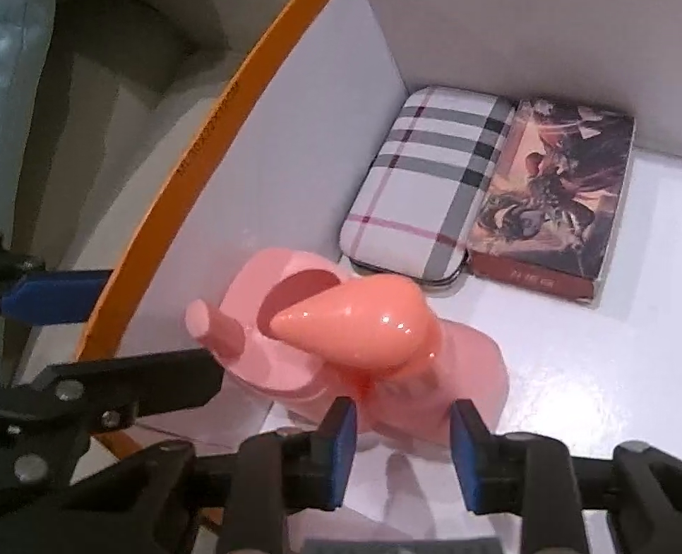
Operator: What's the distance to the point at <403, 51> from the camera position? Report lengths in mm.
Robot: Approximately 235 mm.
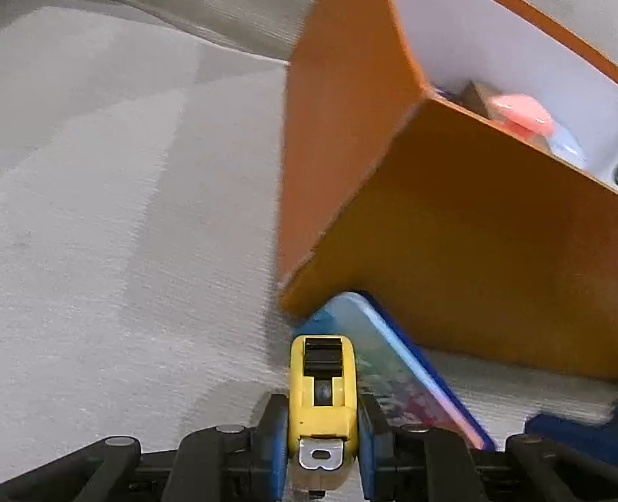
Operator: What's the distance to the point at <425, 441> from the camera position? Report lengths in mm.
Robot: Approximately 93 mm.
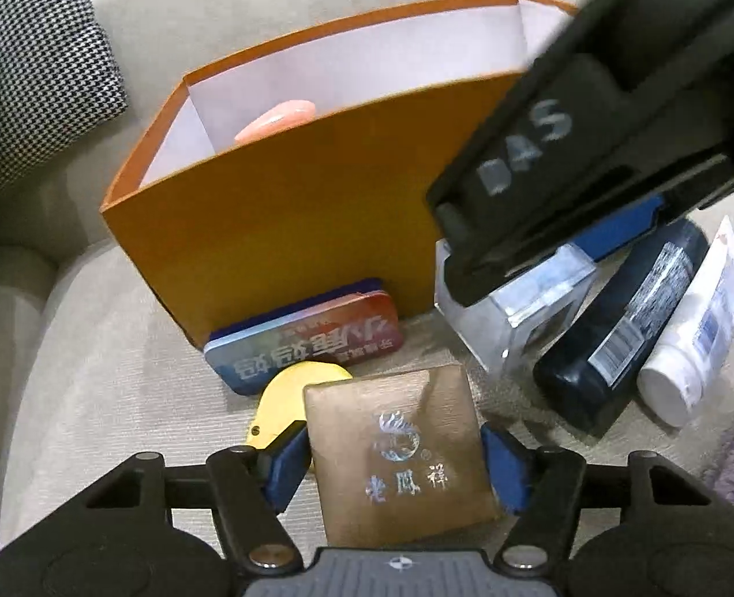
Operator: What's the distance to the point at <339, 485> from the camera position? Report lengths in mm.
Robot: Approximately 121 mm.
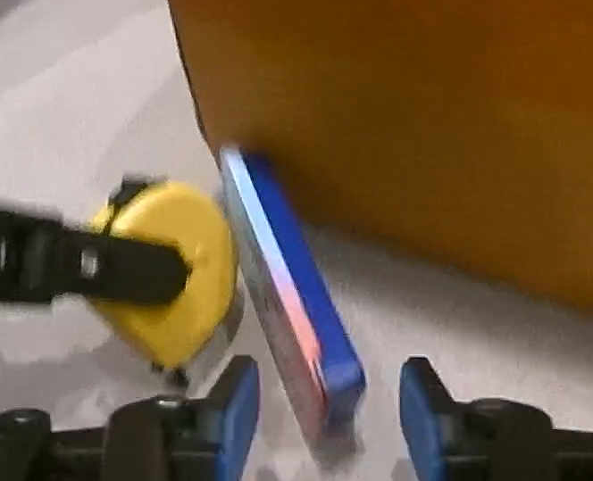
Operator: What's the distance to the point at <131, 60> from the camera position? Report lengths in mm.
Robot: Approximately 303 mm.
